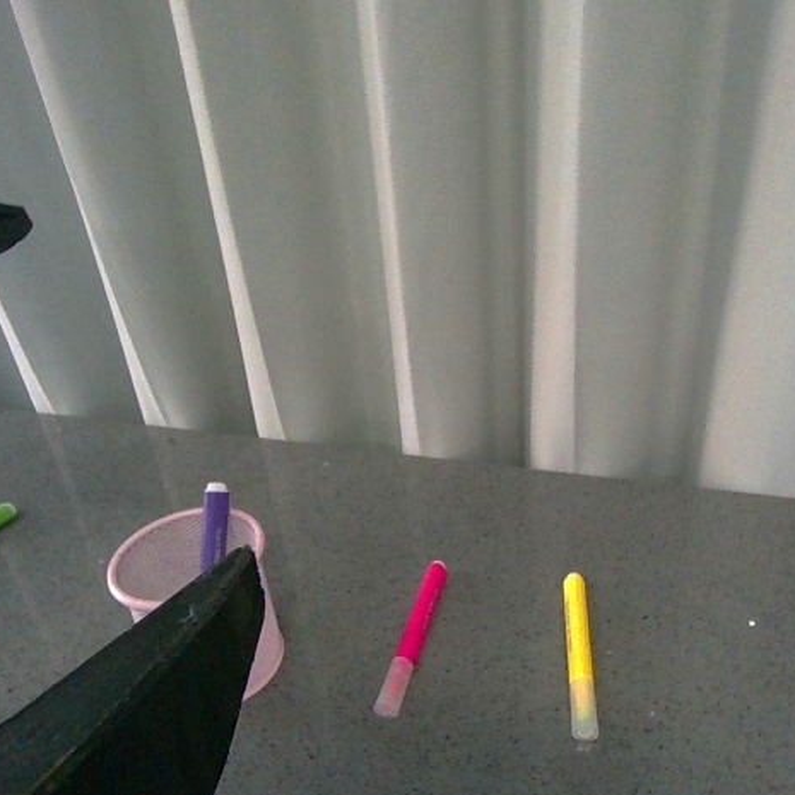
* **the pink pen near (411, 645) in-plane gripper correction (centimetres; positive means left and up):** (5.1, -29.6)
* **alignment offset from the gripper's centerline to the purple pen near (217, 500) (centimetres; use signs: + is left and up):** (16.2, -17.6)
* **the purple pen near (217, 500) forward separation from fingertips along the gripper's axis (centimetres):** 25.1
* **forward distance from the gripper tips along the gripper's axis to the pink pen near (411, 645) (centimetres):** 24.8
